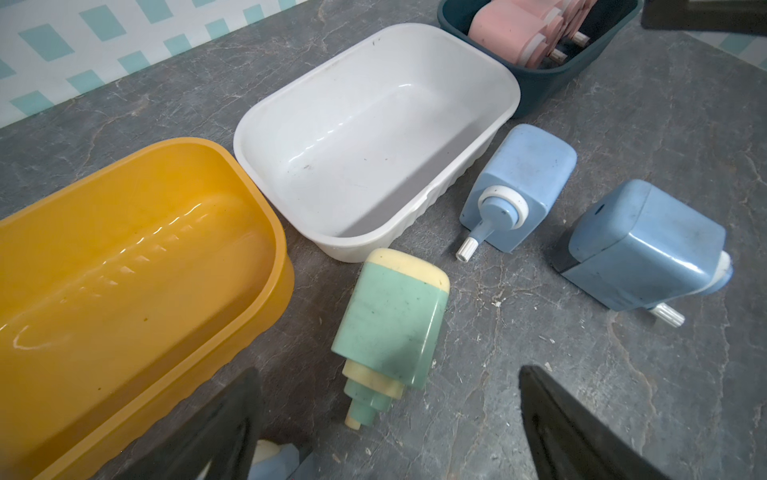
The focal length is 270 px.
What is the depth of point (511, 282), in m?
0.235
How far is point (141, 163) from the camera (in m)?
0.209
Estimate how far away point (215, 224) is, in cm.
25.2
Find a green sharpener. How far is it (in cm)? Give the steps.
Pixel: (394, 319)
Edge pixels: (338, 327), (432, 358)
Apparent span = √((432 − 338)² + (358 − 327)²) = 99 px
Physical span ≈ 5.1 cm
Depth = focal length × physical span ÷ apparent span = 270 × 5.1 ÷ 99 = 13.9 cm
